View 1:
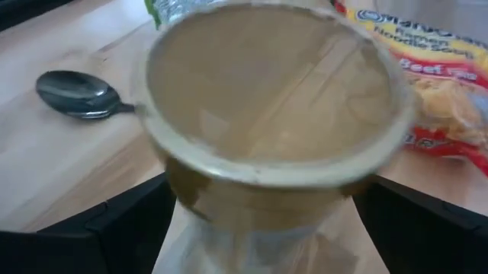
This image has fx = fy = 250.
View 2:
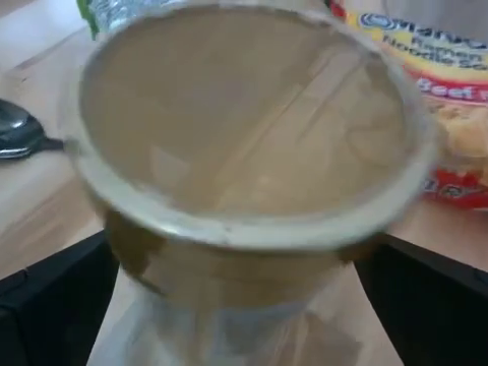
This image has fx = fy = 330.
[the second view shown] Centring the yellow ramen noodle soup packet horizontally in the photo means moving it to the left.
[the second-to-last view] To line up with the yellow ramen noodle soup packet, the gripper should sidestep right.
